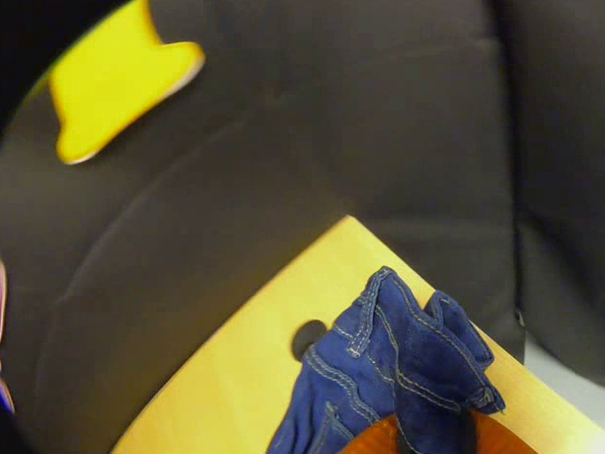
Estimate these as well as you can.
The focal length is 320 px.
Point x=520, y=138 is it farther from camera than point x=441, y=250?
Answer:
No.
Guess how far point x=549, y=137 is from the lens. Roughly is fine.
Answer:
12 inches, roughly.
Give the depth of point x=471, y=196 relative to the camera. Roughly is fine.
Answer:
Approximately 16 inches.
